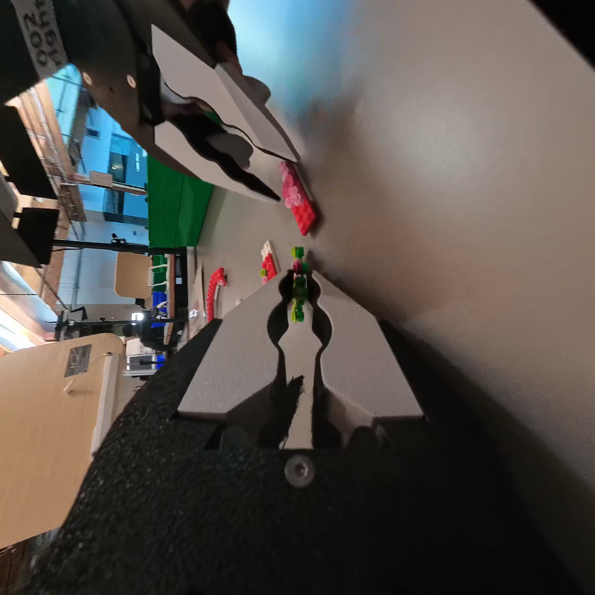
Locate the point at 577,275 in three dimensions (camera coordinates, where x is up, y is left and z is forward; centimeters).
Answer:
(0.5, -6.8, 6.0)

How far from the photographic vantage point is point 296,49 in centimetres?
18.7

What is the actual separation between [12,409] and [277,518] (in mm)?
680

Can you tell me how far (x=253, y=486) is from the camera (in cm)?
4.7

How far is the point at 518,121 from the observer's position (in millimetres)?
71

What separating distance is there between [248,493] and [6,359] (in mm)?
755

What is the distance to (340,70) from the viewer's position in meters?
0.141

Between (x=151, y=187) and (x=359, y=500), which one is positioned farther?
(x=151, y=187)

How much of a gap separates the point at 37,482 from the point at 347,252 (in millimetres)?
595

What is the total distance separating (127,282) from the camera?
5.929 feet

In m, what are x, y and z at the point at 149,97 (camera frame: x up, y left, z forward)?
(0.137, 0.101, 0.170)

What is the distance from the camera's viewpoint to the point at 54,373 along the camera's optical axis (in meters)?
0.504

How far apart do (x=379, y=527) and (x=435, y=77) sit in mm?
136

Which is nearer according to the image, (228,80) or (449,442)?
(449,442)

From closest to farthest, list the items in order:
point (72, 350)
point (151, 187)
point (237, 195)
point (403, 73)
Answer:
point (403, 73) < point (237, 195) < point (151, 187) < point (72, 350)

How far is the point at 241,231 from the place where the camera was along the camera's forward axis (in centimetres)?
29.7

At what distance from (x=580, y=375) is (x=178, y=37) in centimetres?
21.9

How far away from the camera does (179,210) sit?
0.477 m

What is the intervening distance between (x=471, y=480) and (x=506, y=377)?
3.5cm

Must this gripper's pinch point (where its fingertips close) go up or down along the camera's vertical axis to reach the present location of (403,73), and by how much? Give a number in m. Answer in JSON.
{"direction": "up", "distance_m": 0.079}

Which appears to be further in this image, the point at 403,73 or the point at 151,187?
the point at 151,187

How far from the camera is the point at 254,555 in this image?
1.56 inches

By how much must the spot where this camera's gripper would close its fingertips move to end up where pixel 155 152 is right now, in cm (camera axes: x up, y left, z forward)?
(9.7, 11.0, 4.1)

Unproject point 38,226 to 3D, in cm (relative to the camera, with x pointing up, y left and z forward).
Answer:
(17.8, 65.5, 63.1)

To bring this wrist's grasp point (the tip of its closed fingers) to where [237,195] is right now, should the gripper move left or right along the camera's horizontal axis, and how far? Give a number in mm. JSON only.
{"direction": "left", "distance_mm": 76}

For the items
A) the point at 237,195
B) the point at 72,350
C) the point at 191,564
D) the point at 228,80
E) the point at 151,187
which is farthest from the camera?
the point at 72,350

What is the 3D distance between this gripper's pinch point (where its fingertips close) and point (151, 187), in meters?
0.385
